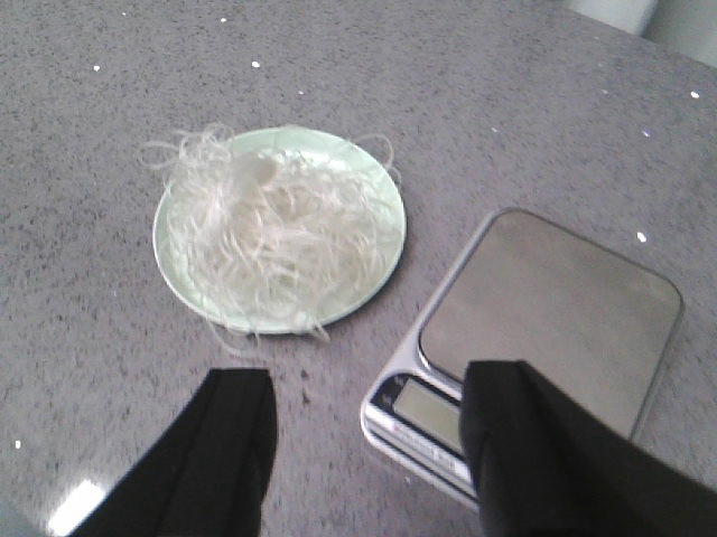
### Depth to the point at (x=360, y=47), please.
approximately 21 in

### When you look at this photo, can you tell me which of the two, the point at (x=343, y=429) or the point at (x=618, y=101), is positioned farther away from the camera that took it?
the point at (x=618, y=101)

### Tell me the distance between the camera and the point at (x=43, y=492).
approximately 13 in

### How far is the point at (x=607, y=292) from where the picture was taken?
approximately 14 in

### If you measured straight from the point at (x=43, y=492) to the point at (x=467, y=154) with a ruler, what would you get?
approximately 15 in

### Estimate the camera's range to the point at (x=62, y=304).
approximately 15 in

